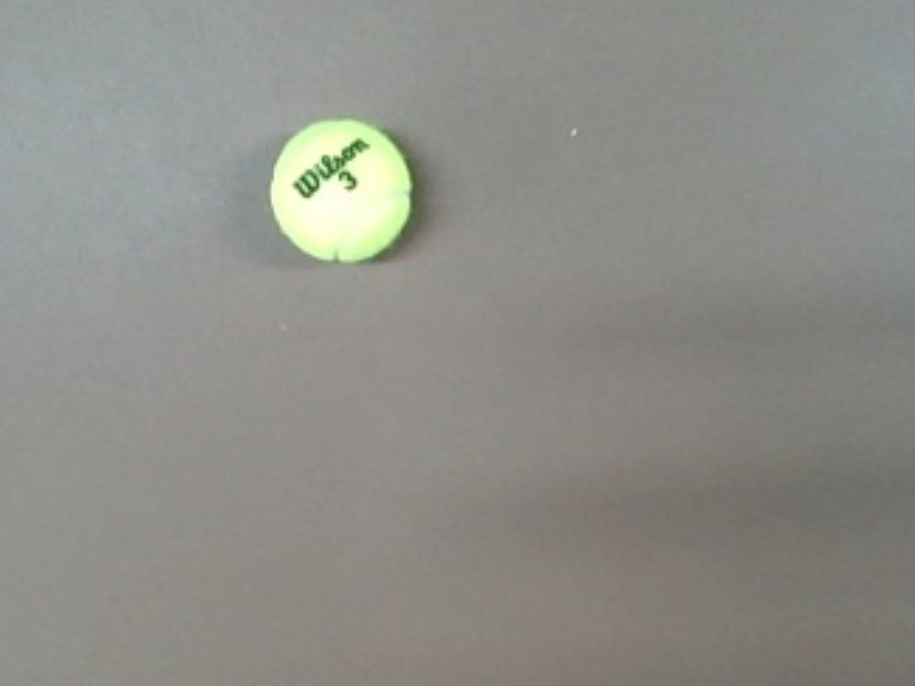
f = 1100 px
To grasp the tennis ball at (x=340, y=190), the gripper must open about 66 mm.
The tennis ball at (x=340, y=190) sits 515 mm from the camera.
